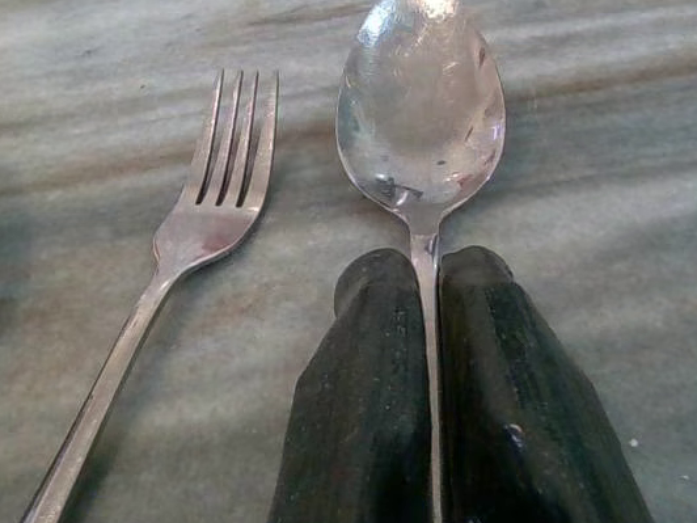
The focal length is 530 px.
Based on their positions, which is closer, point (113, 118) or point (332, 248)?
point (332, 248)

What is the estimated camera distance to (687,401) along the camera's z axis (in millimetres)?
84

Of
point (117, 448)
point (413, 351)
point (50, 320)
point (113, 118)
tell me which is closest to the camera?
point (413, 351)

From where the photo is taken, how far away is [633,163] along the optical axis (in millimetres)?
117

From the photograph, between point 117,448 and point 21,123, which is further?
point 21,123

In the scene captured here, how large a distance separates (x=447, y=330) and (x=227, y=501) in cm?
4.4

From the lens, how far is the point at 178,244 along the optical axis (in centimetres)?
12.1

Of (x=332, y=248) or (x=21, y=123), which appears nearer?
(x=332, y=248)

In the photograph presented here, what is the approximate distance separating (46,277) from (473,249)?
9.5 centimetres

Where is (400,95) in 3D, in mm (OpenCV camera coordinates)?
(12, -39, 124)

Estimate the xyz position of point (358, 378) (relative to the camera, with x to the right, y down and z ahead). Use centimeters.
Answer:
(0.1, 1.5, 6.9)

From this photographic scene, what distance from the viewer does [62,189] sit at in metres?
0.141

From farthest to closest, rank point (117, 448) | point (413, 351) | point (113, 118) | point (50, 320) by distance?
point (113, 118), point (50, 320), point (117, 448), point (413, 351)

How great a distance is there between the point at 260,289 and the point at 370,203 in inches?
1.28

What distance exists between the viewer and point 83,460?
0.305 ft

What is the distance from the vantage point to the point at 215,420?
9.5 cm

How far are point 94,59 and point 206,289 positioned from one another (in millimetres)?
120

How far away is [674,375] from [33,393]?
0.379 ft

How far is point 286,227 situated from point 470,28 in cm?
6.5

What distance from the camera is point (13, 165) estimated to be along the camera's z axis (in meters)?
0.151

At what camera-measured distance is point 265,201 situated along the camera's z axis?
0.127 meters

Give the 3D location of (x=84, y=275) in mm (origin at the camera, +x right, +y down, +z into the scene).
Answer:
(-59, 3, 121)

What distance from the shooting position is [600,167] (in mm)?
118
